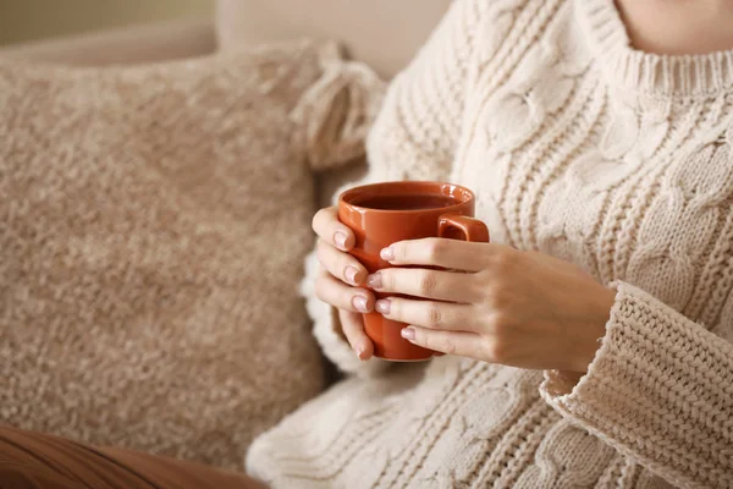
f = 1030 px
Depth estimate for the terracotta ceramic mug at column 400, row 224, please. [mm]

approx. 601 millimetres

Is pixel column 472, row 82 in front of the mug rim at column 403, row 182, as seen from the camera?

nope

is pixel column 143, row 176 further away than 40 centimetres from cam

yep

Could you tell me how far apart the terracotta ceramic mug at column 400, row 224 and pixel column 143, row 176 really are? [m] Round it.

approx. 0.33 metres

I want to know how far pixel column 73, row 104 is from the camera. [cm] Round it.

approx. 85 centimetres

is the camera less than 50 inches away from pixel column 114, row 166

yep

